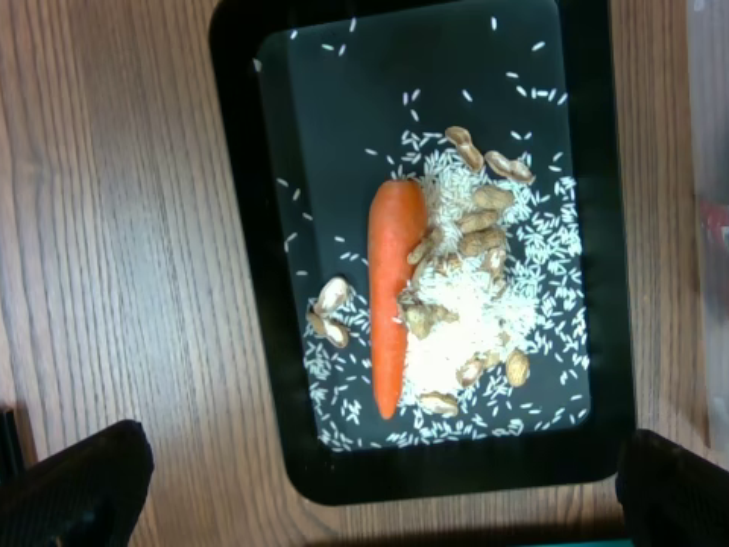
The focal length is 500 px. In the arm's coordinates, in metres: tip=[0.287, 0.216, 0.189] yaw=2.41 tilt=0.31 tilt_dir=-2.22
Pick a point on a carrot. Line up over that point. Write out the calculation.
Carrot: at (394, 289)
Where the gripper would land: (393, 293)
Offset right in the picture ~ 0.001 m
Offset up in the picture ~ 0.002 m
Picture right, in the arm's axes = (cos(yaw), sin(yaw)) = (cos(2.41), sin(2.41)) = (-0.744, 0.668)
Picture up, in the arm's axes = (-sin(yaw), cos(yaw)) = (-0.668, -0.744)
Move = offset right * picture right + offset up * picture up = 0.001 * (-0.744, 0.668) + 0.002 * (-0.668, -0.744) = (-0.002, -0.001) m
Target = tip + move = (0.287, 0.216) + (-0.002, -0.001) = (0.285, 0.215) m
Distance to move = sqrt((-0.002)**2 + (-0.001)**2) = 0.002 m
Already lined up (within 0.02 m)? 0.002 < 0.02, so yes
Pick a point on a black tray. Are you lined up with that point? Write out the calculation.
Black tray: at (321, 152)
Where the gripper would land: (393, 293)
Offset right in the picture ~ -0.041 m
Offset up in the picture ~ 0.074 m
Picture right, in the arm's axes = (cos(yaw), sin(yaw)) = (cos(2.41), sin(2.41)) = (-0.744, 0.668)
Picture up, in the arm's axes = (-sin(yaw), cos(yaw)) = (-0.668, -0.744)
Move = offset right * picture right + offset up * picture up = -0.041 * (-0.744, 0.668) + 0.074 * (-0.668, -0.744) = (-0.019, -0.082) m
Target = tip + move = (0.287, 0.216) + (-0.019, -0.082) = (0.268, 0.134) m
Distance to move = sqrt((-0.019)**2 + (-0.082)**2) = 0.084 m
Lined up (within 0.02 m)? 0.084 >= 0.02, so no
